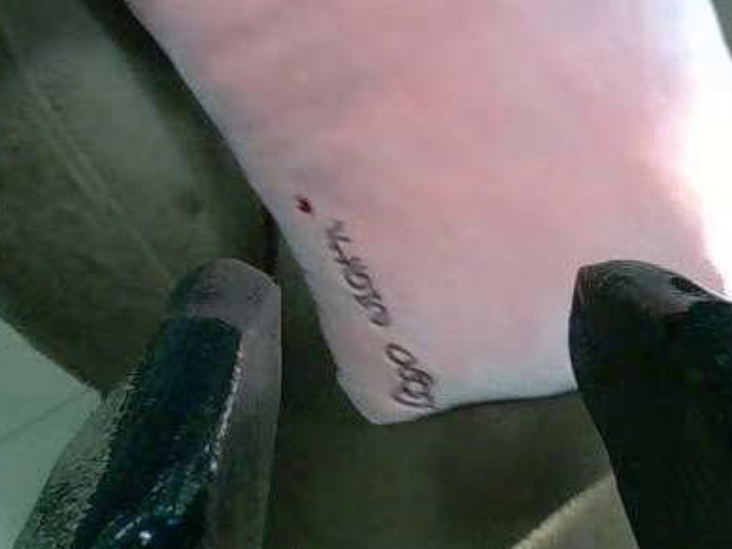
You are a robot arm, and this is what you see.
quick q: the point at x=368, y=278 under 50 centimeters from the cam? Yes
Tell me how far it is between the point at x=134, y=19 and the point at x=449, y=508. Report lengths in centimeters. The distance is about 28.8 centimeters.
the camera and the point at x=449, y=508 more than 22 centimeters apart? Yes
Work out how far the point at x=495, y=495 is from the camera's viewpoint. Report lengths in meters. Roughly 0.382 meters from the viewpoint.
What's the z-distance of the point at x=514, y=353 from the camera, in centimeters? Close to 33.8 centimeters.
